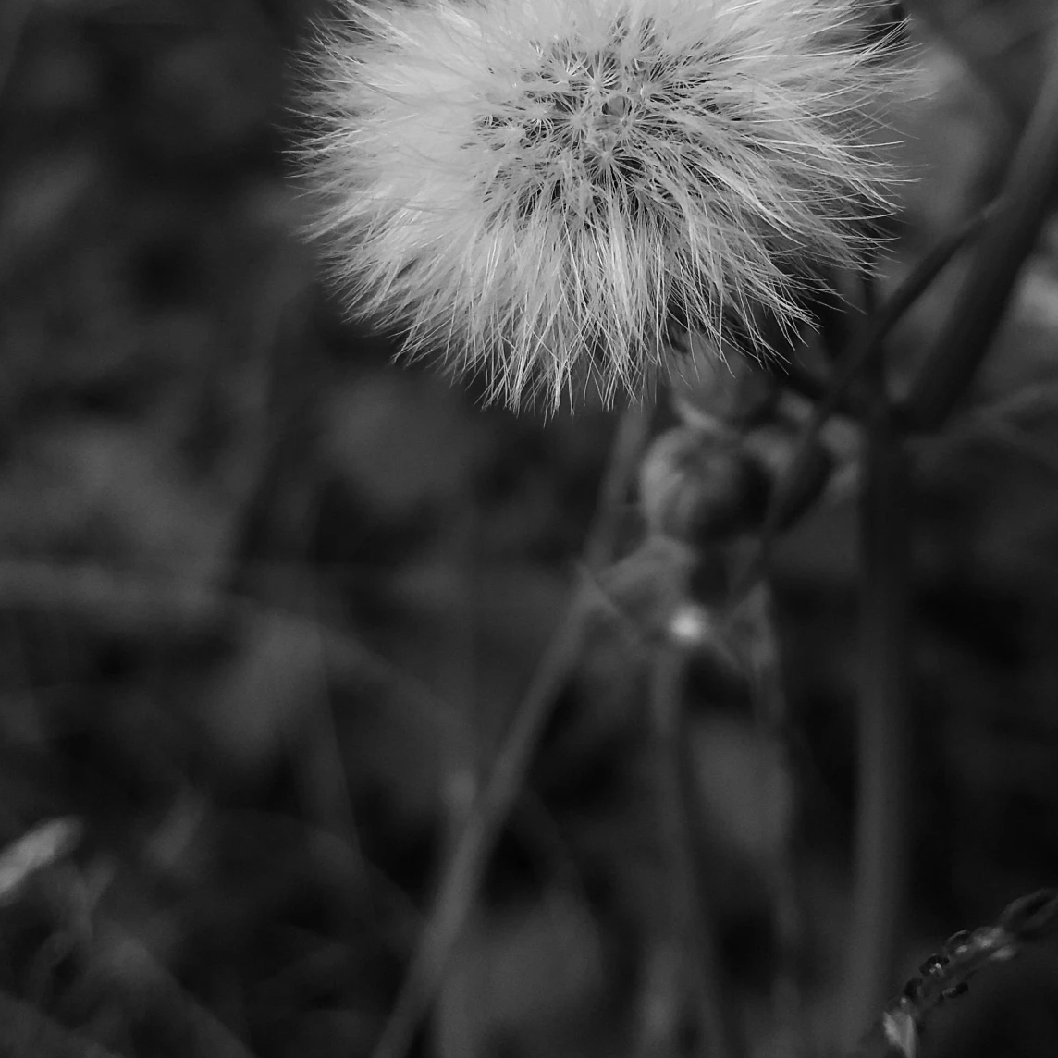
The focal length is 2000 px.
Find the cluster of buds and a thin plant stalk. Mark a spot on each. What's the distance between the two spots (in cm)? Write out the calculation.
Cluster of buds: pixel (716, 485), depth ~ 10.1 cm
Thin plant stalk: pixel (876, 721), depth ~ 10.8 cm
Difference in the image plane ~ 1.6 cm
Depth difference = 10.8 - 10.1 = 0.7 cm
Straight-line distance = sqrt(difference in the image plane**2 + depth difference**2) = sqrt(1.6**2 + 0.7**2) = 1.7 cm
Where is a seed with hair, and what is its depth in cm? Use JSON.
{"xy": [606, 121], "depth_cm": 9.1}
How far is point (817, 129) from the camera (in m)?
0.09
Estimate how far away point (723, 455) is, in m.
0.10
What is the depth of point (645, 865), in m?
0.16
